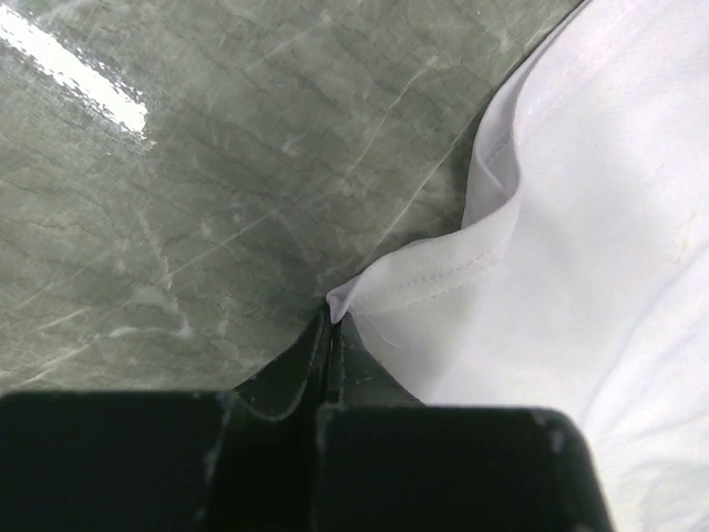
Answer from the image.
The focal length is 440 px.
**Can you tell how far the point at x=126, y=137 is from the camera, in cm? A rough figure will do. Tell me briefly.**
About 11 centimetres from the camera.

**Give the depth of the point at x=599, y=378 relative to the camera. [cm] A rough figure will do. Tell me briefly.**
Roughly 21 centimetres.

**Given 8 centimetres, is the point at x=238, y=137 nearer the camera than that?**
No.

**I'd like the distance from the camera to the point at x=682, y=70. [cm] A rough figure will do. Tell me briefly.**
I'd estimate 14 centimetres.

**In this image, is the point at x=602, y=64 over 6 centimetres away from the camera?**
Yes.

**Guess how far the point at x=163, y=328 is from the lens. [cm] A rough figure will do. Tell me briefly.**
Depth: 14 centimetres.

**Distance of the point at x=183, y=252 from camera < 30 centimetres?**
Yes.

